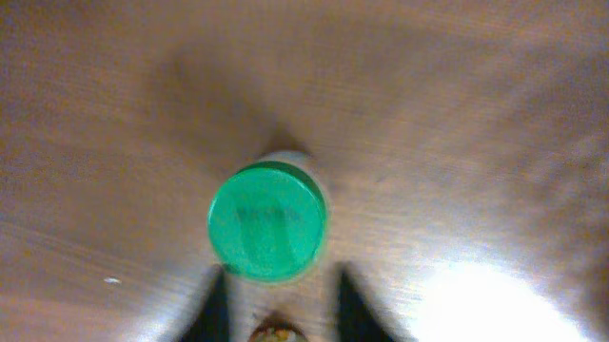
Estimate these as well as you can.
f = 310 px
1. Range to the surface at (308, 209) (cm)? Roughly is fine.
17 cm.
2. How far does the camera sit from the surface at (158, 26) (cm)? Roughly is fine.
23 cm.
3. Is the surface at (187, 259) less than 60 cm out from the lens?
Yes.
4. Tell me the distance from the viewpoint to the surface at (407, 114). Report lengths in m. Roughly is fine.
0.24 m.
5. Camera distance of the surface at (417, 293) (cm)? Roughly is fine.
26 cm.
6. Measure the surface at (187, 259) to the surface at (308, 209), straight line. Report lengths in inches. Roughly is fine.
6 in.
